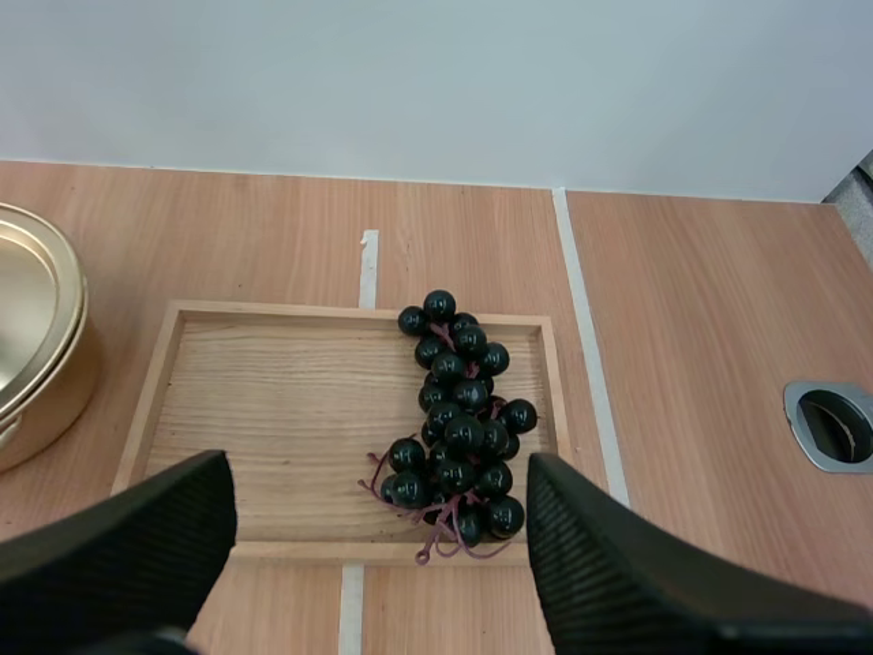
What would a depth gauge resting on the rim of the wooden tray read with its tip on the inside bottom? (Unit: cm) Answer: 1.6 centimeters
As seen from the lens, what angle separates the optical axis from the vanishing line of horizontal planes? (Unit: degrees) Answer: 58 deg
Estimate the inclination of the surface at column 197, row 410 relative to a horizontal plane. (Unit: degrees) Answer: 0 deg
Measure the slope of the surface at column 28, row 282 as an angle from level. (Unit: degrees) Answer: 9 deg
